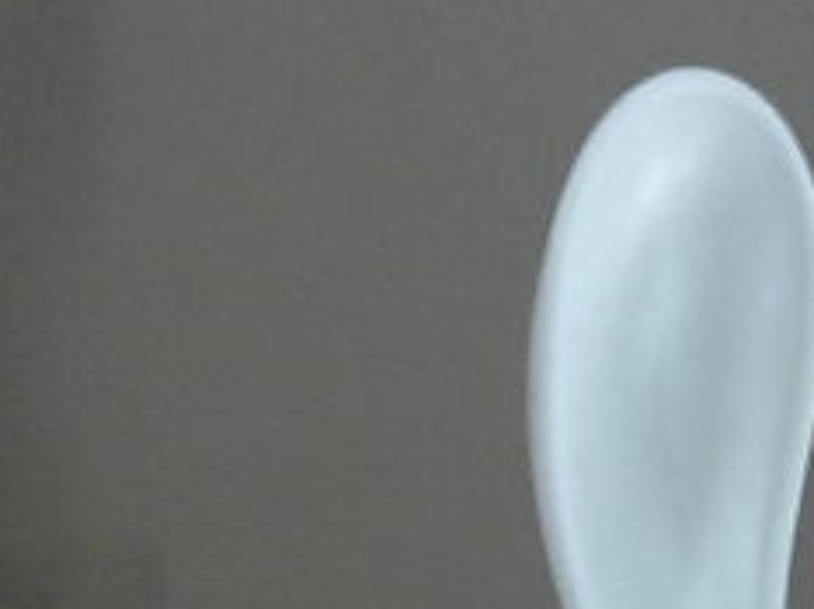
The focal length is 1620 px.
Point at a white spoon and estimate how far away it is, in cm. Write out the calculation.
Position in the image: (687, 262)
Edges: (554, 575), (787, 575)
Span in pixels = 787 - 554 = 233 px
Physical span ≈ 2.6 cm
Distance = focal length · physical span / span in pixels = 1620 · 2.6 / 233 = 18.1 cm
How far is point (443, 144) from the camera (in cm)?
29.9
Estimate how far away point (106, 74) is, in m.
0.286
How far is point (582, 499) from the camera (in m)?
0.180
